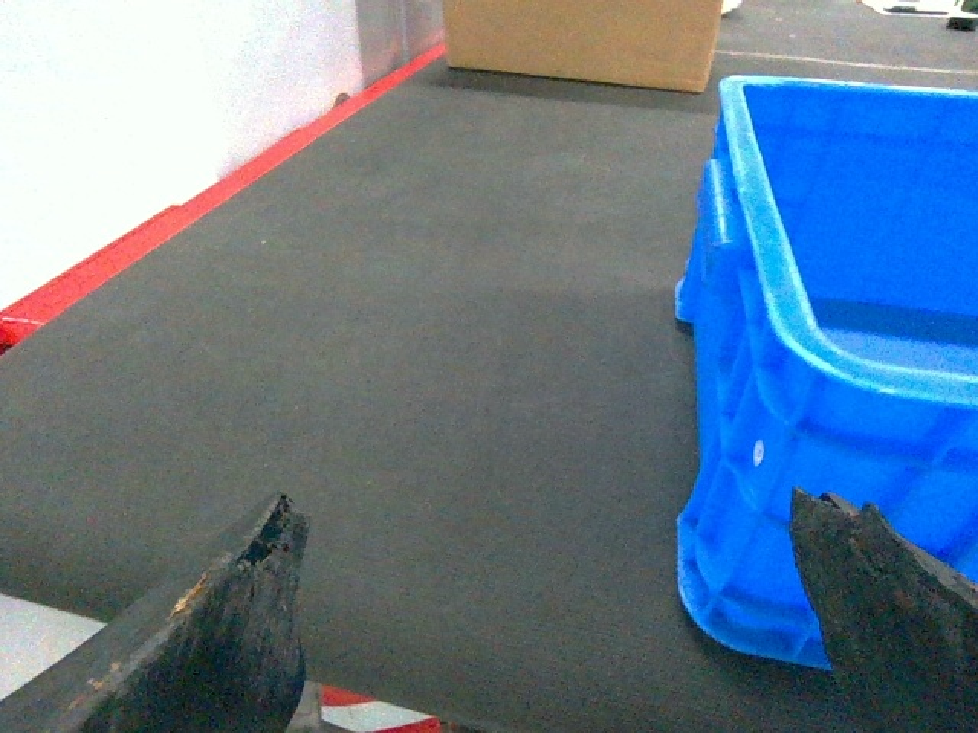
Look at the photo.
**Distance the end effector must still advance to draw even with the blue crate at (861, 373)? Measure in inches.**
3.1

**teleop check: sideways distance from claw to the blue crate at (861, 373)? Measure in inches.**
right 3.8

